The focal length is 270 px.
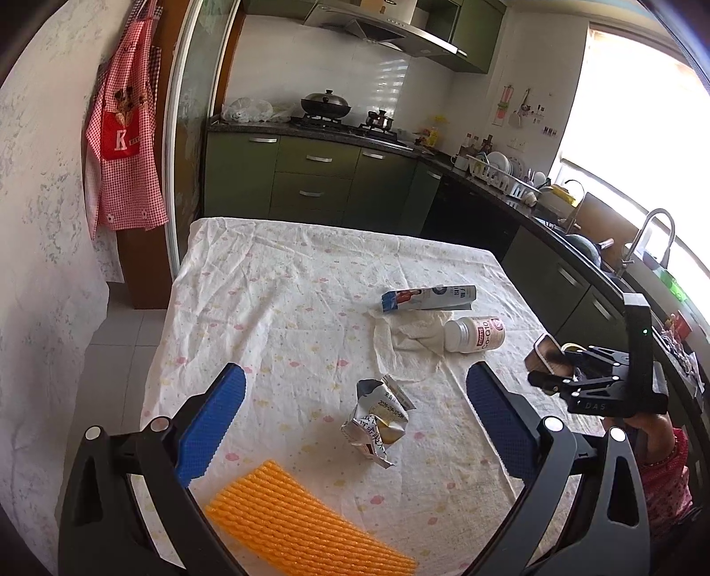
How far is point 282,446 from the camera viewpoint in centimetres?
19.3

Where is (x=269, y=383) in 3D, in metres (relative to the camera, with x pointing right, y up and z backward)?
(-0.078, -0.085, -0.237)

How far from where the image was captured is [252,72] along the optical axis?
1288 mm

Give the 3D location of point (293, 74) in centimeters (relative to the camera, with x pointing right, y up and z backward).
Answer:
(-39.6, 148.4, -138.4)

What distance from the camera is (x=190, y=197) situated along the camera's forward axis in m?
1.09

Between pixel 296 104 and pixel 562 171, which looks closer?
pixel 562 171

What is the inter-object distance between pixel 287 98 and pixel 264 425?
77.41 inches

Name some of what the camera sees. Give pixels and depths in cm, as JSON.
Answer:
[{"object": "worktop", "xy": [289, 275], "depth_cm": 37.3}]

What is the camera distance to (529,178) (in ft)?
4.13

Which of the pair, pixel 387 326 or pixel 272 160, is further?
pixel 272 160

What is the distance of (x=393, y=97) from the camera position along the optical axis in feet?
5.52

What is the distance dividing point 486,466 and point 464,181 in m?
1.33

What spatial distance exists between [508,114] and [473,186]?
0.89 metres

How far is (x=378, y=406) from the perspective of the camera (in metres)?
0.21

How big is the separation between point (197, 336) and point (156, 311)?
3.586 ft

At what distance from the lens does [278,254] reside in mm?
405

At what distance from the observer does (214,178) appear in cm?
126.5

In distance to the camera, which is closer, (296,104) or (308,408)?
(308,408)
